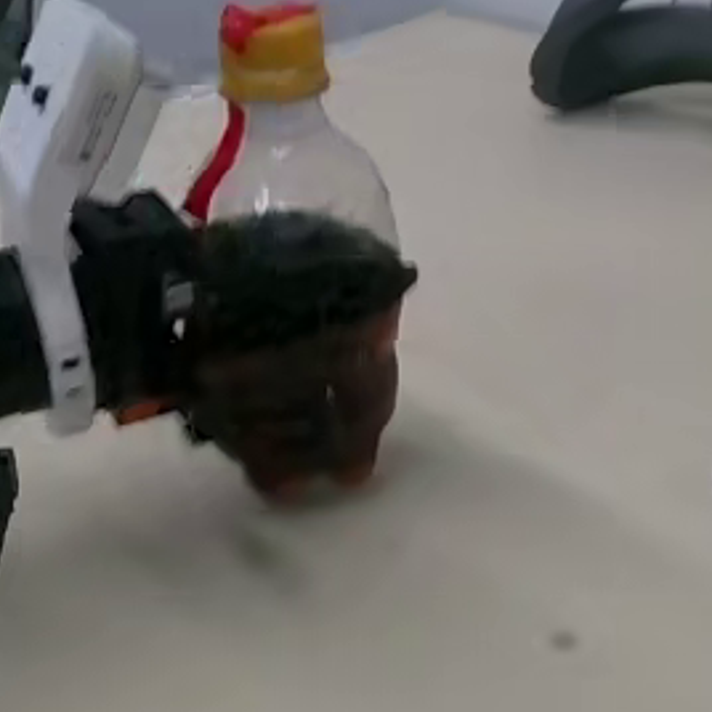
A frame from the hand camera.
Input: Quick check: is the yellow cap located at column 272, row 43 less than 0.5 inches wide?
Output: No.
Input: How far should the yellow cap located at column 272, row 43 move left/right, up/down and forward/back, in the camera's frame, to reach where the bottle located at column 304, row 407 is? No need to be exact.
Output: 0 inches to the right, 4 inches down, 2 inches forward.
